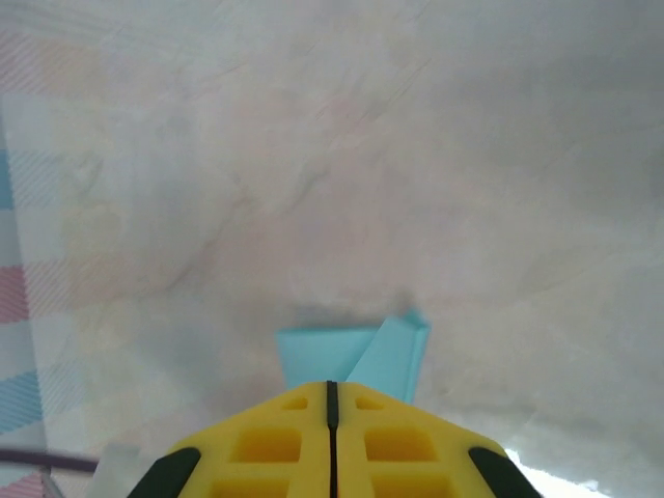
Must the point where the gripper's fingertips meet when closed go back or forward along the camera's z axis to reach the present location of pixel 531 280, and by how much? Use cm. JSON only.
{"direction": "forward", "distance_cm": 3.9}

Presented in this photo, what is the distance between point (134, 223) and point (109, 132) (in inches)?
3.13

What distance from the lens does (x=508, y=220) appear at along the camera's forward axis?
13.4 cm

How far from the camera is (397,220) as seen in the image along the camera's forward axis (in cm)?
16.2

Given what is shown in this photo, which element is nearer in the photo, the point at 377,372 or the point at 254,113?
the point at 377,372

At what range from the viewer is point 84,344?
0.44 meters

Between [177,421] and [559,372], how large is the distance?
283 millimetres

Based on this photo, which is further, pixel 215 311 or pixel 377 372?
pixel 215 311

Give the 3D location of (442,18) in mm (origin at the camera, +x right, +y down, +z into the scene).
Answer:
(40, -80, 140)

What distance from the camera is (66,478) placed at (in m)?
0.57

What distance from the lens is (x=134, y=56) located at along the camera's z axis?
286 millimetres

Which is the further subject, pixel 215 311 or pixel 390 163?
pixel 215 311

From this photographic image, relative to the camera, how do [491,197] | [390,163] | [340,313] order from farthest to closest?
[340,313]
[390,163]
[491,197]

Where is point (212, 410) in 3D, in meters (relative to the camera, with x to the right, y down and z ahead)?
(-0.079, 0.110, 0.279)

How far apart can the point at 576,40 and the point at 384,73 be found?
65 mm

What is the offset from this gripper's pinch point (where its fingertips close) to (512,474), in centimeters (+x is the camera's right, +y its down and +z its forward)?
(2.4, -0.4, -3.7)

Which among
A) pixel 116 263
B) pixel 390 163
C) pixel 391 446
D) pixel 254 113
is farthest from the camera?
pixel 116 263

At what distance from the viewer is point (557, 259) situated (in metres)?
0.13

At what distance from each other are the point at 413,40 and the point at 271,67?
0.08 metres

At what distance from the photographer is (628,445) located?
12.0 cm

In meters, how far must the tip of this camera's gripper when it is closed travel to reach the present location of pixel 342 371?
0.10

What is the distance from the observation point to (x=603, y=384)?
0.12 meters

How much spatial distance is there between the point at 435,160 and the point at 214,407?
22.2 cm

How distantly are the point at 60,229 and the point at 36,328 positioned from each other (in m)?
0.22

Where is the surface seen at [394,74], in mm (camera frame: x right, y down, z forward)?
(26, -67, 154)

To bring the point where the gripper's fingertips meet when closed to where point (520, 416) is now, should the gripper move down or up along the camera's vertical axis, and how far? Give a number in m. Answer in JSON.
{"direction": "down", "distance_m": 0.022}

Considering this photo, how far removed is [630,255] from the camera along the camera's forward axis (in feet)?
0.37
